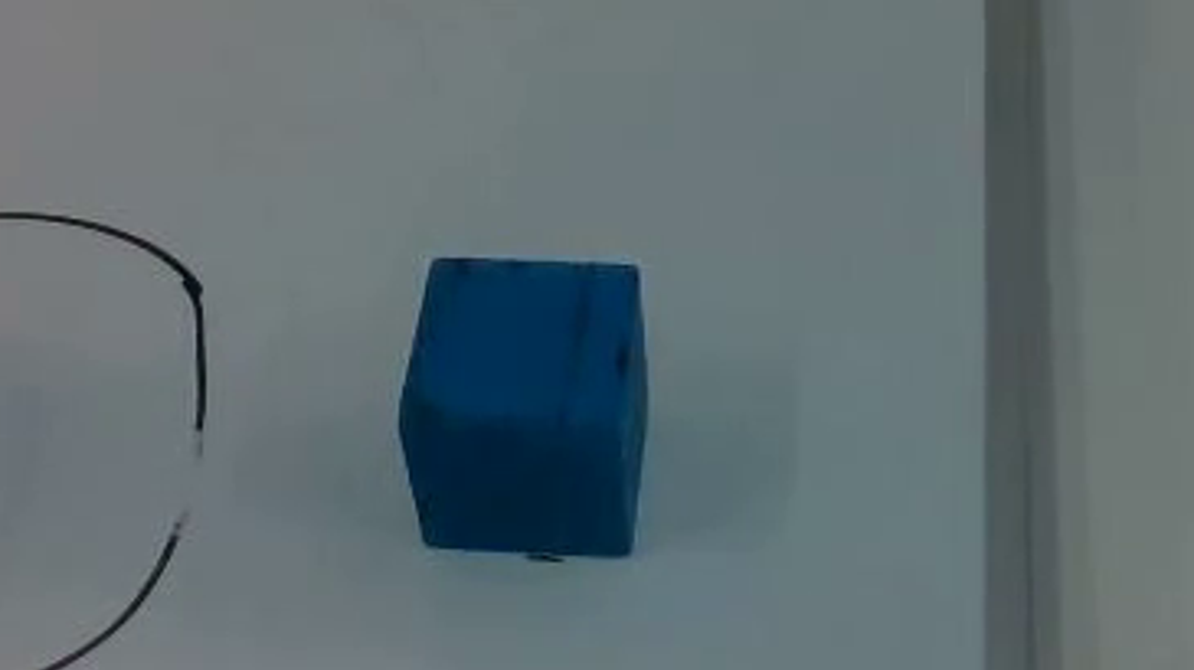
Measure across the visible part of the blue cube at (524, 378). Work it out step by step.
Actual span ≈ 6.8 cm
Edges: (517, 550), (530, 263)
Span in the image = √((530 - 517)² + (550 - 263)²) = 287 px
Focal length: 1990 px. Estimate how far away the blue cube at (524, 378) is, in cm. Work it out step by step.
Distance from the camera = focal length · actual span / span in the image = 1990 · 6.8 / 287 = 47.1 cm
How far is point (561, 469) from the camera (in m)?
0.446
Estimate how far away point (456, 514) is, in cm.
46.4
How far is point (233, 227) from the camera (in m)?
0.549
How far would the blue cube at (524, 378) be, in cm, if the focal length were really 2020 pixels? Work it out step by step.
Distance from the camera = focal length · actual span / span in the image = 2020 · 6.8 / 287 = 47.9 cm
